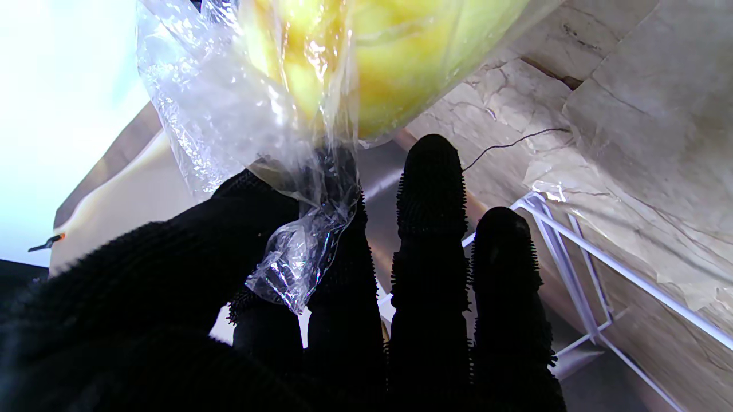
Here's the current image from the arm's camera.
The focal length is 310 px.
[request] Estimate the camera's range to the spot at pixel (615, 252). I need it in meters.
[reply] roughly 0.212 m
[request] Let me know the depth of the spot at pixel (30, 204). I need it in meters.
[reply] roughly 1.004 m
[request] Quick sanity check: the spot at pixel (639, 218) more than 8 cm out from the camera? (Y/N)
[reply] Y
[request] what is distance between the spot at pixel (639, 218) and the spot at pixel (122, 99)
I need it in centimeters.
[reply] roughly 126.2 cm
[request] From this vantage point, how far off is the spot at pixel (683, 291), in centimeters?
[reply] roughly 17.7 cm
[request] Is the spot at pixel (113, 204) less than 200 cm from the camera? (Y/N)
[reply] Y
